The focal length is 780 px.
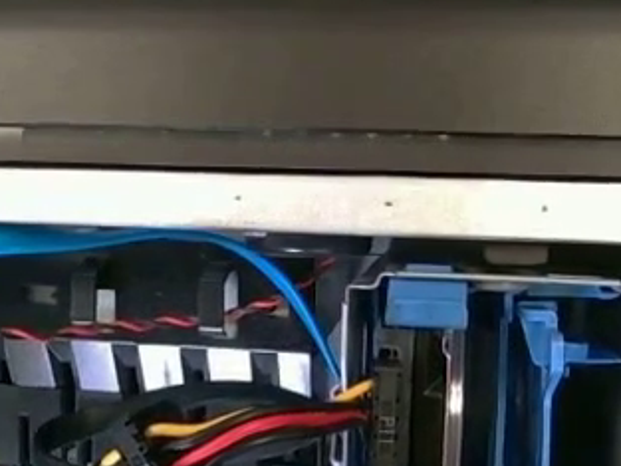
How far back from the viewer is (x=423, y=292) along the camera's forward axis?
15.9 centimetres

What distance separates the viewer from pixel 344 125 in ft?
0.473

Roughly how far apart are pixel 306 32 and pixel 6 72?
0.059 metres

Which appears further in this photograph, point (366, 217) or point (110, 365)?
point (110, 365)

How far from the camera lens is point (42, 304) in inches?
9.02

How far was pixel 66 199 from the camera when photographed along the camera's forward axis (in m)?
0.154

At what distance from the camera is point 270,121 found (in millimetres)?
146

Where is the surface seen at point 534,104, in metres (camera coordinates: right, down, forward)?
(0.040, -0.023, 0.140)

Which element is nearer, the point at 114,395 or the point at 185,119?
the point at 185,119

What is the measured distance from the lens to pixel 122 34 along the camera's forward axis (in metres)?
0.151

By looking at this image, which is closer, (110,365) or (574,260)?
(574,260)

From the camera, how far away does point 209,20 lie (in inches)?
5.88

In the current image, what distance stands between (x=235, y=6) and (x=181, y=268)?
0.292 feet

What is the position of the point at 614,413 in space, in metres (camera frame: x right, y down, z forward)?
(0.074, 0.044, 0.186)

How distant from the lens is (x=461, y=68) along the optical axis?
14.2 cm

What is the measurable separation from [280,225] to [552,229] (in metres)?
0.050

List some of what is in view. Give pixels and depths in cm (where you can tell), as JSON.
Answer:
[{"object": "disk", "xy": [435, 407], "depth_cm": 16.4}, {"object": "blue cable", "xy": [284, 284]}]

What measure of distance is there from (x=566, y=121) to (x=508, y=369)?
0.077m
